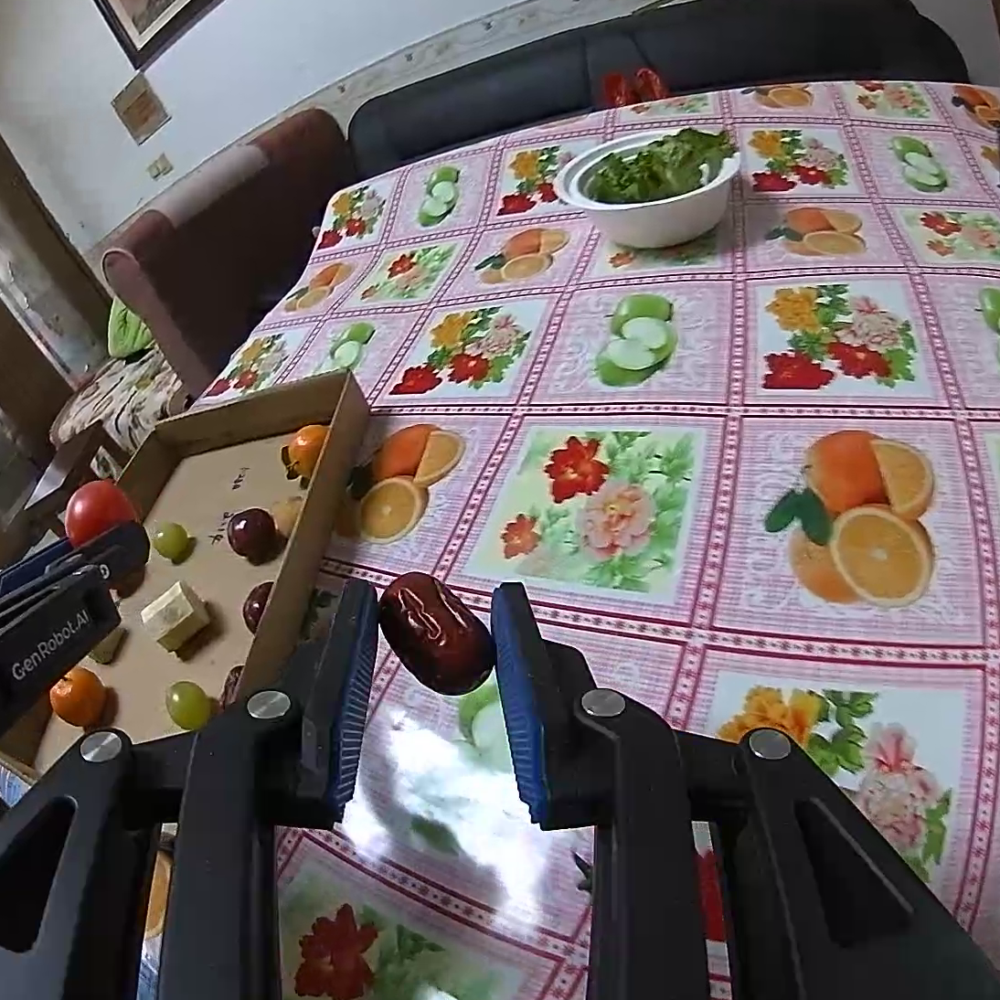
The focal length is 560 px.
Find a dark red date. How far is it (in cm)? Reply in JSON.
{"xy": [436, 644], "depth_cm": 11.6}
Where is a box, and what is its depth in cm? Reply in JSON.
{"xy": [324, 483], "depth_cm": 30.7}
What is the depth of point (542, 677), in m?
0.081
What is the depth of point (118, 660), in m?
0.297
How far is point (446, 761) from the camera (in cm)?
19.2
